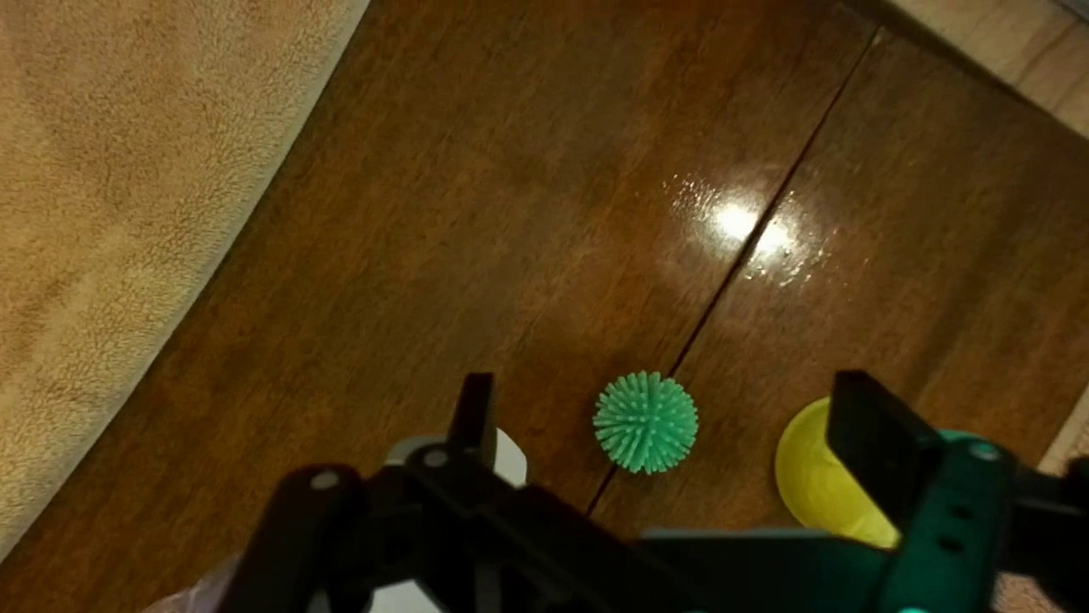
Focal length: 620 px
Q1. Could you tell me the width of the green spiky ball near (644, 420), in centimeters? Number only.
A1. 3.8

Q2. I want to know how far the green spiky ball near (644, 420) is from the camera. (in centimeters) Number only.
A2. 22.2

